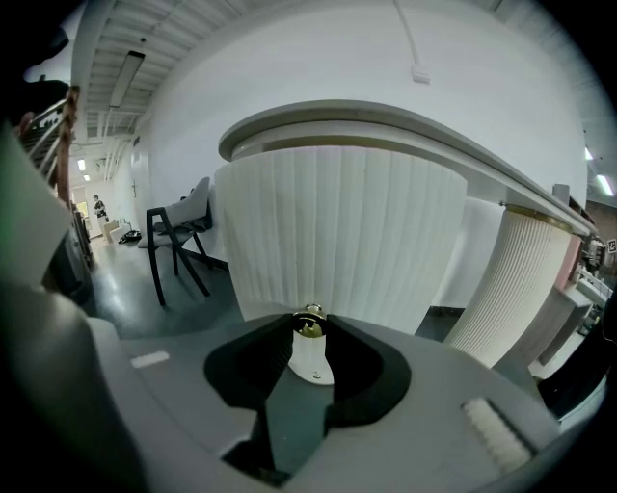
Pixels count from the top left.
brass knob visible ... Yep
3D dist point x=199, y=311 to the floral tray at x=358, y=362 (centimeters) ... Can't see any floral tray
